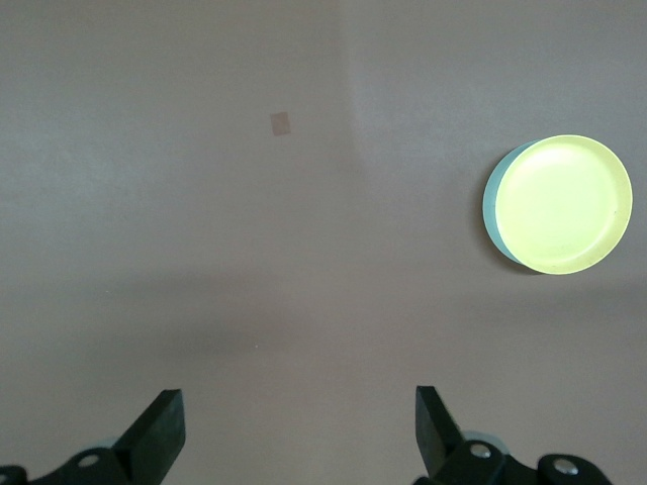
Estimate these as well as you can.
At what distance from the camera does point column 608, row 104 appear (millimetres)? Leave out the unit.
533
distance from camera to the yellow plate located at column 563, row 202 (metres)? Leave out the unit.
0.536
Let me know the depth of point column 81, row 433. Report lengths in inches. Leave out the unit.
23.0
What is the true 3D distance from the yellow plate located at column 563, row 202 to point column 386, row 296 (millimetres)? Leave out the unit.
276
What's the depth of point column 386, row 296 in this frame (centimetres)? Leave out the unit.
56.3
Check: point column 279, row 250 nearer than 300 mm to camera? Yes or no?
no
